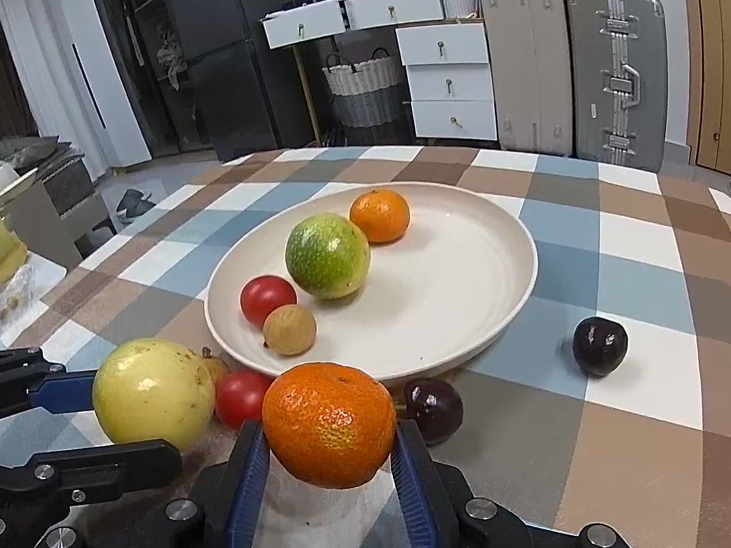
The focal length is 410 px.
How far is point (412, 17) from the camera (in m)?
1.189
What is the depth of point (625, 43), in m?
0.799
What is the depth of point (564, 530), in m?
0.122
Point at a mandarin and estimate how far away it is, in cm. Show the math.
Position in the image: (330, 423)
Edges: (261, 416), (395, 435)
Size in pixels = sqrt((395 - 261)**2 + (435 - 416)**2) = 135 px
True size ~ 3.8 cm
Depth = focal length * true size / size in pixels = 410 * 3.8 / 135 = 11.5 cm
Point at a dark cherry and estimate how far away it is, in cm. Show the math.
Position in the image: (434, 408)
Edges: (409, 382), (455, 432)
Size in pixels = sqrt((455 - 409)**2 + (432 - 382)**2) = 68 px
True size ~ 2.8 cm
Depth = focal length * true size / size in pixels = 410 * 2.8 / 68 = 16.9 cm
